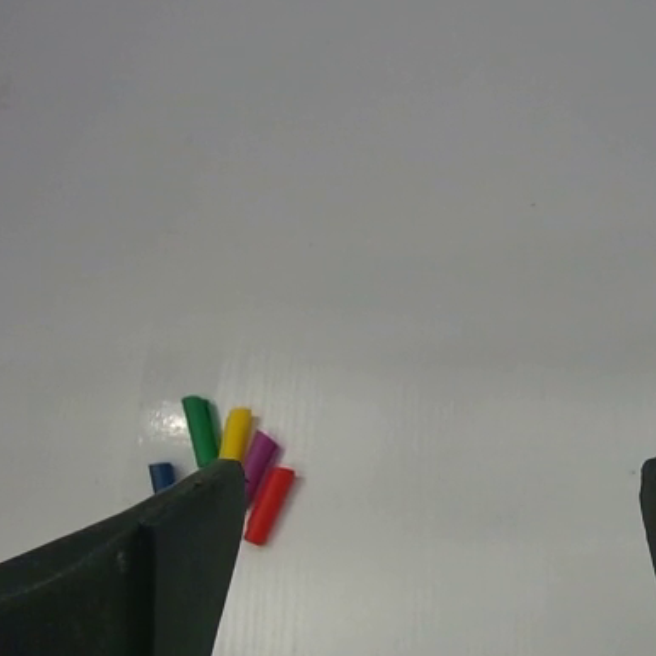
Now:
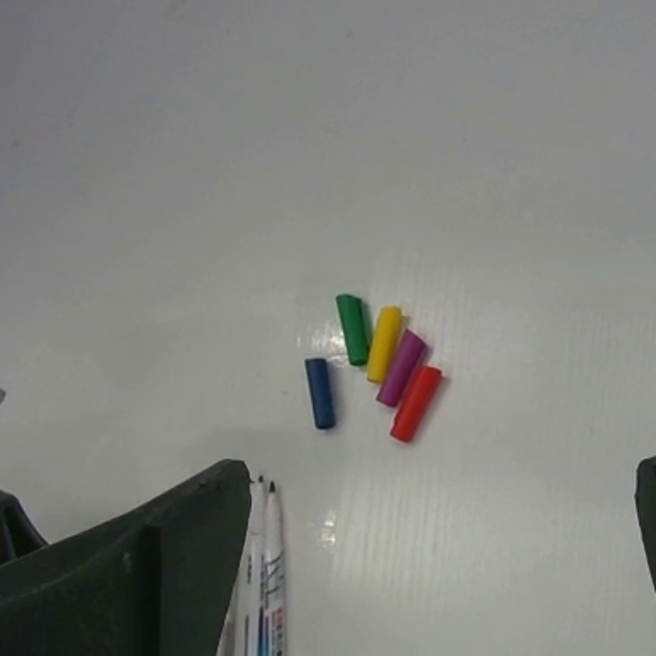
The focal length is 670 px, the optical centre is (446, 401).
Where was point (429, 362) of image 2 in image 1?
[281, 463]
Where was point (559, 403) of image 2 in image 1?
[411, 497]
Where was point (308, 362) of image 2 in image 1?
[152, 467]
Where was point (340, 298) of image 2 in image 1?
[187, 400]
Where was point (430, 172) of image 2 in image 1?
[276, 275]
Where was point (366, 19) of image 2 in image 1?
[206, 125]
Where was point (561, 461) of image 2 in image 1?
[416, 553]
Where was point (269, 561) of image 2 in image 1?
out of view
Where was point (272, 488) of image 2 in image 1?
hidden
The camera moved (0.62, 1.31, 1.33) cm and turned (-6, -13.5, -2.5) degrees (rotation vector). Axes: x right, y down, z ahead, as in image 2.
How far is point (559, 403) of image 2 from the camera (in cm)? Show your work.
Match in image 1: (411, 497)
Lens distortion: small
Without the rotation = (411, 497) rotated by (6, 13.5, 2.5) degrees = (567, 429)
Parallax in y = 429 - 403 = 26 px
Pixels from centre = 429 - 401 = 28 px
Depth = (focal length × move down - pixels from centre × move ahead) / parallax = (670 × 1.31 - 28 × 1.33) / 26 = (877.7 - 37.24) / 26 = 840.46 / 26 = 32.3 cm
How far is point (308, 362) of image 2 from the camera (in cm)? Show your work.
Match in image 1: (152, 467)
Lens distortion: small
Without the rotation = (152, 467) rotated by (6, 13.5, 2.5) degrees = (325, 386)
Parallax in y = 386 - 362 = 24 px
Pixels from centre = 386 - 401 = -15 px
Depth = (focal length × move down - pixels from centre × move ahead) / parallax = (670 × 1.31 - (-15) × 1.33) / 24 = (877.7 - (-19.95)) / 24 = 897.65 / 24 = 37.4 cm
